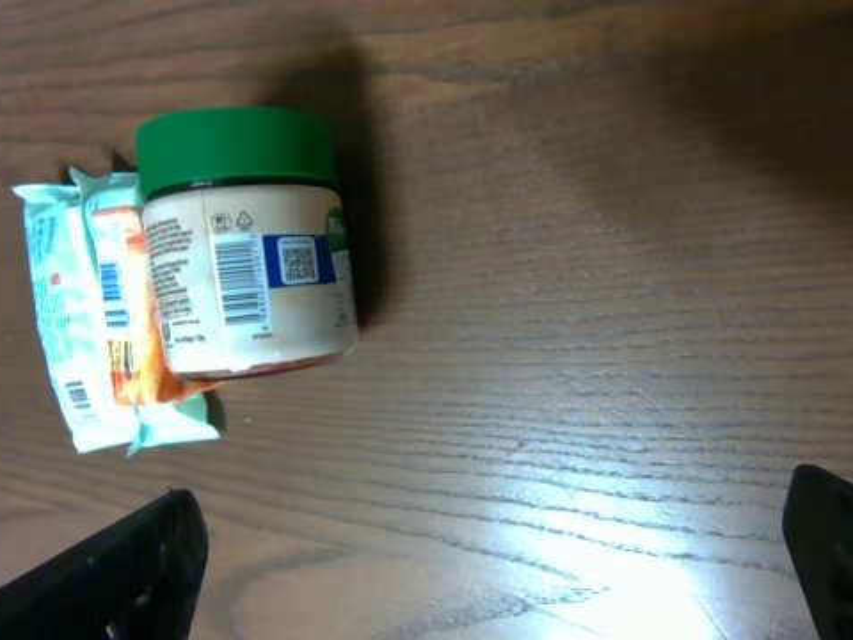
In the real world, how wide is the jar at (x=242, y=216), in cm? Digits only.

6.3

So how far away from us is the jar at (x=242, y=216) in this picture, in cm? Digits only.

18.0

